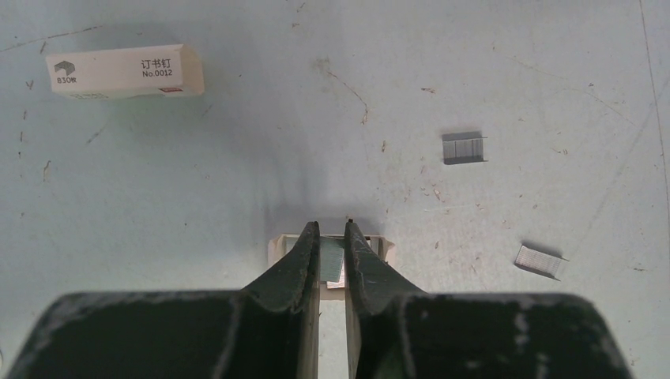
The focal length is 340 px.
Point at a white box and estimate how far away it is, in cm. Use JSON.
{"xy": [156, 70], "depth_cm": 14.2}
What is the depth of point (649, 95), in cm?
18.3
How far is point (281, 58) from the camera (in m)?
0.172
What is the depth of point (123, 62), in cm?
14.1
